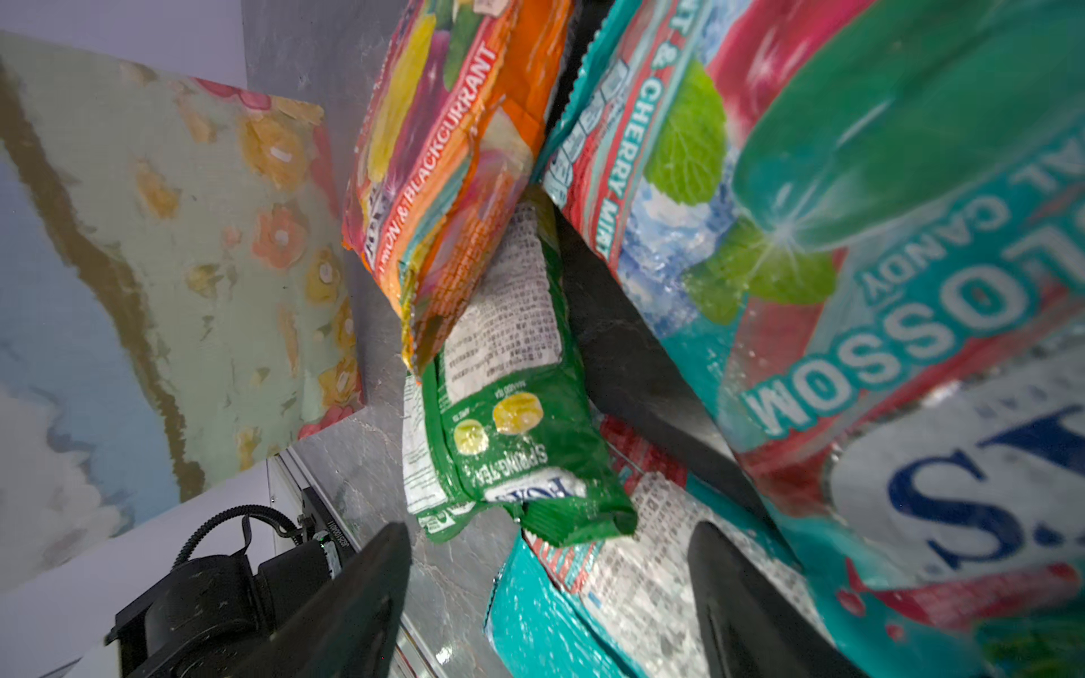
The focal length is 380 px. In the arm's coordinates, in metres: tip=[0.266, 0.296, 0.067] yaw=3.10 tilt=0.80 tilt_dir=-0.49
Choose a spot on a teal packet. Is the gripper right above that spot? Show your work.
Teal packet: pixel (616, 586)
Spot straight below the gripper: (589, 514)
Error right in the picture ≈ 0.003 m
Error up in the picture ≈ -0.025 m
Picture right, in the arm's axes = (cos(yaw), sin(yaw)) = (cos(3.10), sin(3.10)) = (-0.999, 0.042)
Picture up, in the arm's axes = (-sin(yaw), cos(yaw)) = (-0.042, -0.999)
Move = error right · picture right + error up · picture up = 0.003 · (-0.999, 0.042) + (-0.025) · (-0.042, -0.999) = (-0.002, 0.025) m
New position = tip + move = (0.266, 0.296) + (-0.002, 0.025) = (0.264, 0.321) m
Length of the move = √((-0.002)² + 0.025²) = 0.025 m
Lined up (within 0.02 m)? 0.025 ≥ 0.02, so no
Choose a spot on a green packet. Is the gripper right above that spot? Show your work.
Green packet: pixel (510, 411)
Spot straight below the gripper: (589, 514)
Error right in the picture ≈ -0.025 m
Error up in the picture ≈ 0.025 m
Picture right, in the arm's axes = (cos(yaw), sin(yaw)) = (cos(3.10), sin(3.10)) = (-0.999, 0.042)
Picture up, in the arm's axes = (-sin(yaw), cos(yaw)) = (-0.042, -0.999)
Move = error right · picture right + error up · picture up = -0.025 · (-0.999, 0.042) + 0.025 · (-0.042, -0.999) = (0.024, -0.026) m
New position = tip + move = (0.266, 0.296) + (0.024, -0.026) = (0.290, 0.270) m
Length of the move = √(0.024² + (-0.026)²) = 0.035 m
Lined up (within 0.02 m)? 0.035 ≥ 0.02, so no
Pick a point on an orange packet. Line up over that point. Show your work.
Orange packet: pixel (458, 175)
Spot straight below the gripper: (589, 514)
Error right in the picture ≈ -0.030 m
Error up in the picture ≈ 0.087 m
Picture right, in the arm's axes = (cos(yaw), sin(yaw)) = (cos(3.10), sin(3.10)) = (-0.999, 0.042)
Picture up, in the arm's axes = (-sin(yaw), cos(yaw)) = (-0.042, -0.999)
Move = error right · picture right + error up · picture up = -0.030 · (-0.999, 0.042) + 0.087 · (-0.042, -0.999) = (0.026, -0.088) m
New position = tip + move = (0.266, 0.296) + (0.026, -0.088) = (0.292, 0.208) m
Length of the move = √(0.026² + (-0.088)²) = 0.092 m
Lined up before the move (within 0.02 m)? 0.092 ≥ 0.02, so no
